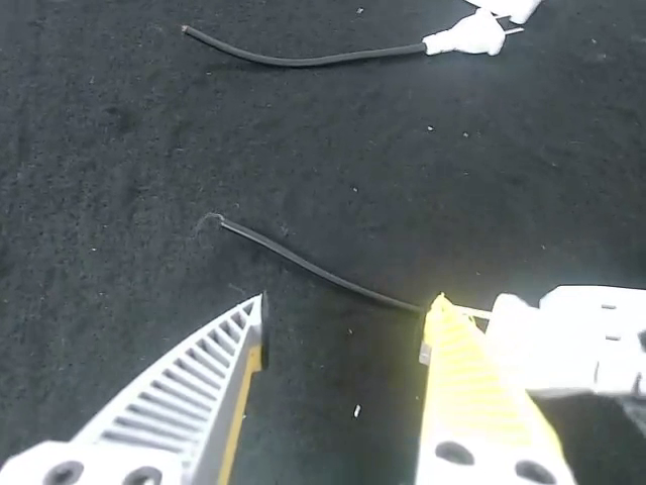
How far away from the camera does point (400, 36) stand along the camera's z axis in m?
0.255

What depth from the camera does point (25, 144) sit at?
0.700 ft

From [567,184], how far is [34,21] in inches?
11.31

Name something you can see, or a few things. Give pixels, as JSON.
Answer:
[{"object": "held plug", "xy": [515, 321]}]

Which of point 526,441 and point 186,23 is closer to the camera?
point 526,441

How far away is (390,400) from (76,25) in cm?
24.7

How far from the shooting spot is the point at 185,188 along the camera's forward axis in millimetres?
207

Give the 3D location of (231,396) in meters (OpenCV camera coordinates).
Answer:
(-0.016, 0.033, 0.093)

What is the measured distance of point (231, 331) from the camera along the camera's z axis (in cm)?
10.8

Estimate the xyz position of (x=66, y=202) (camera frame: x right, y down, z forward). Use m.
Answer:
(-0.107, -0.014, 0.201)

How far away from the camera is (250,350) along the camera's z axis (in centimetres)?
10.9

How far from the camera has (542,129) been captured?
0.229 metres

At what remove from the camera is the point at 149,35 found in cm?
24.8

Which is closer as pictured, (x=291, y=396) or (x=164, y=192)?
(x=291, y=396)

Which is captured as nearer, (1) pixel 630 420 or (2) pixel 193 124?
(1) pixel 630 420

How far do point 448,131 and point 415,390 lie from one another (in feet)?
0.411

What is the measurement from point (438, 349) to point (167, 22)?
0.233 m

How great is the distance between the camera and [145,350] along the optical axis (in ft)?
0.573
